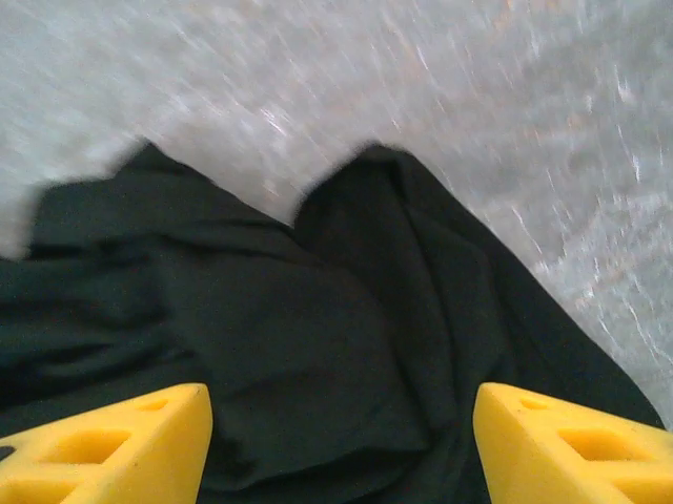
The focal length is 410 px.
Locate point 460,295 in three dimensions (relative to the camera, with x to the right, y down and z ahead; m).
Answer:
(0.052, 0.021, 0.179)

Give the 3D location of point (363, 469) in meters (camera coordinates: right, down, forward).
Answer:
(0.008, 0.083, 0.154)

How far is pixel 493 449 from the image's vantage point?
0.083 m

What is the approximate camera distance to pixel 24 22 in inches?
11.20

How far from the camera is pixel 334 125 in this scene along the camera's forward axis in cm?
23.4

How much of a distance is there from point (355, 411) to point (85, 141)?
0.237 meters

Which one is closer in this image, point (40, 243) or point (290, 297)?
point (290, 297)

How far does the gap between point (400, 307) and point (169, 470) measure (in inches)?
4.81

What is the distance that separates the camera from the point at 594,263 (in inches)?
7.86

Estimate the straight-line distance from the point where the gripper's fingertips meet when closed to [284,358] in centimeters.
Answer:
7.2

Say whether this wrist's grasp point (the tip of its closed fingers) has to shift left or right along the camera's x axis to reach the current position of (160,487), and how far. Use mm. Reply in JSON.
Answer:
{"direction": "left", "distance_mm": 31}

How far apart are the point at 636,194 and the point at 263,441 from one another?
0.208 meters

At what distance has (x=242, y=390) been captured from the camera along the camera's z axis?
161 mm

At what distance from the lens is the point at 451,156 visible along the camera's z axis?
0.721 ft

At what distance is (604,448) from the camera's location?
0.070m

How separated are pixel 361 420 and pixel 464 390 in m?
0.045

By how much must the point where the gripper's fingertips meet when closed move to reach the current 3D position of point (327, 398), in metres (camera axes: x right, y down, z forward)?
(-0.005, 0.022, 0.062)

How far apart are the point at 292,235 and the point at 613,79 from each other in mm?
186

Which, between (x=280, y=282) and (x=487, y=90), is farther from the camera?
(x=487, y=90)

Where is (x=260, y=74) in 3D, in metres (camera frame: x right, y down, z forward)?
(-0.049, -0.106, 0.247)

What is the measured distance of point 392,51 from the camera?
0.236 m

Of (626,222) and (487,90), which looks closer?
(626,222)

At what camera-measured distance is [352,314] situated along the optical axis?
0.536 feet

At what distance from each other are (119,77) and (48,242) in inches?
5.00

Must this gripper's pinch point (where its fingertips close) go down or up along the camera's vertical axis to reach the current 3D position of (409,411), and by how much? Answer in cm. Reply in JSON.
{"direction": "down", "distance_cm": 2.6}

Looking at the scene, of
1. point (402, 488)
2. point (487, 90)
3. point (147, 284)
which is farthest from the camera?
point (487, 90)

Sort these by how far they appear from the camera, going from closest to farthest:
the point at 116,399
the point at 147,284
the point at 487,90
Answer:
the point at 116,399
the point at 147,284
the point at 487,90
